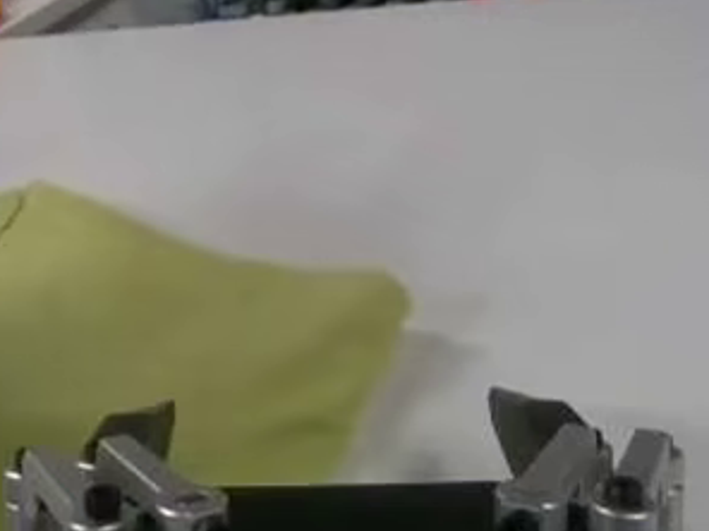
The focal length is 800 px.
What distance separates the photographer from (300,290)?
13.47 inches

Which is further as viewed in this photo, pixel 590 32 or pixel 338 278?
pixel 590 32

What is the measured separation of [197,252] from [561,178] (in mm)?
177

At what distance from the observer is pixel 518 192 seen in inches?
14.80

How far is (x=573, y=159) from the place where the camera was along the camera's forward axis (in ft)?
1.275

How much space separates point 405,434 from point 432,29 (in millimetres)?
351

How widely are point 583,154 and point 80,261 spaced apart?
0.254 meters

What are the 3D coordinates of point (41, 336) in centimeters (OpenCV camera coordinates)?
(-13.9, 3.1, 34.7)

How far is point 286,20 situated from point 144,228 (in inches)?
11.38

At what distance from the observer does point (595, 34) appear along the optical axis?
0.487 meters

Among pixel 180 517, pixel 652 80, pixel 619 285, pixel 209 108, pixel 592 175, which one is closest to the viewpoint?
pixel 180 517

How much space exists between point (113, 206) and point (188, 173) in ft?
0.155

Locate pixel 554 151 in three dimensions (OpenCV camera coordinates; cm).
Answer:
(9.9, -5.7, 39.7)

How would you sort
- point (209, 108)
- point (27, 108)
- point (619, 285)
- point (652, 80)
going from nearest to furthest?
1. point (619, 285)
2. point (652, 80)
3. point (209, 108)
4. point (27, 108)

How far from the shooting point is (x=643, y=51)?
0.457m

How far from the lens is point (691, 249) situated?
0.320m

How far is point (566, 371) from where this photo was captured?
0.934 feet

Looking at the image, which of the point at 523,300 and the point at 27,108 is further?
the point at 27,108

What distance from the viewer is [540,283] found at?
0.323 metres

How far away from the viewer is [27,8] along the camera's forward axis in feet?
2.921

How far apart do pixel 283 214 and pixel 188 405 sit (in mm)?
134

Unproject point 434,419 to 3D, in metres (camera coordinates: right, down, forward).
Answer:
(0.028, 0.053, 0.279)

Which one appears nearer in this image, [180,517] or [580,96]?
[180,517]
